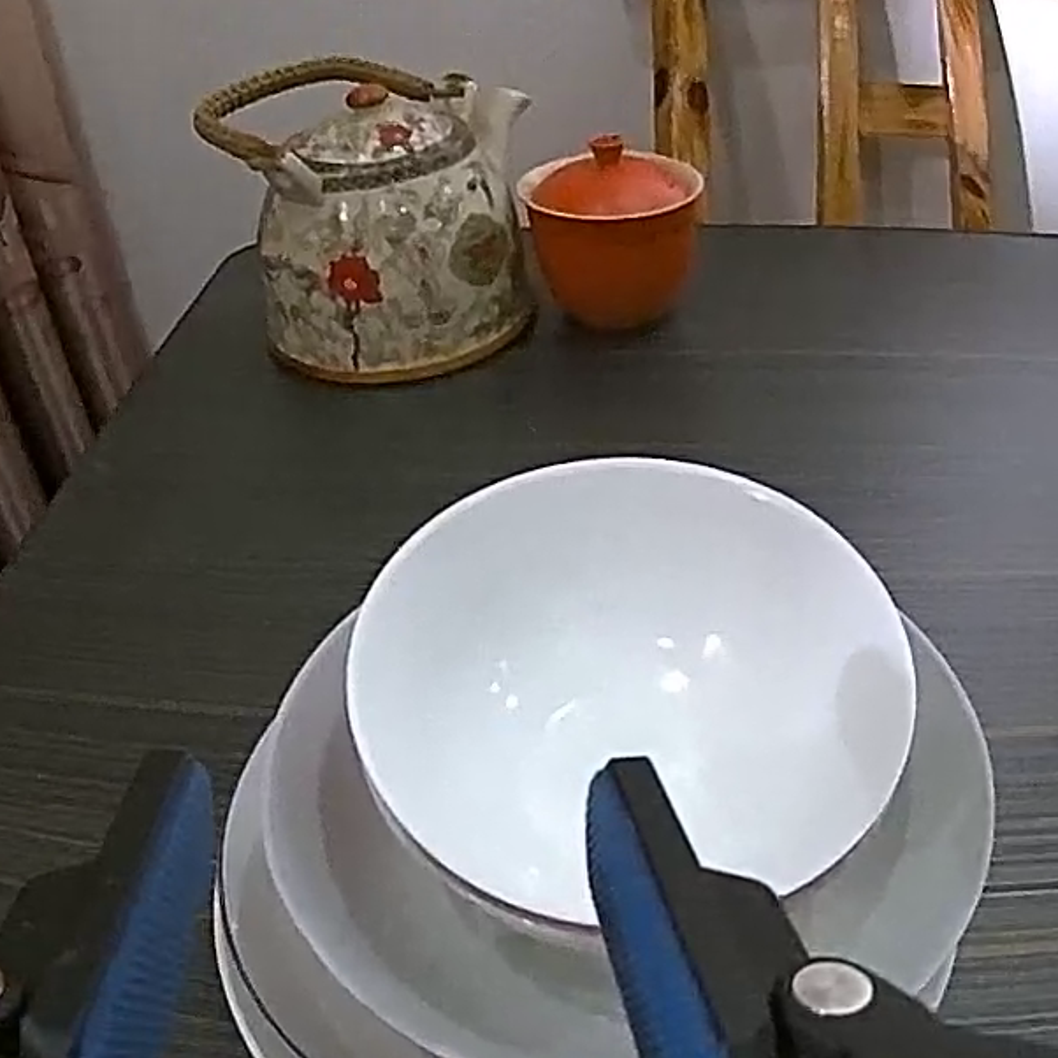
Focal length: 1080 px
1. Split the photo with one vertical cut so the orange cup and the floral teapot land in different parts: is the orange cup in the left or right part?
right
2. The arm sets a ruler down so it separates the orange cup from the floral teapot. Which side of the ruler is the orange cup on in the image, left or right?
right
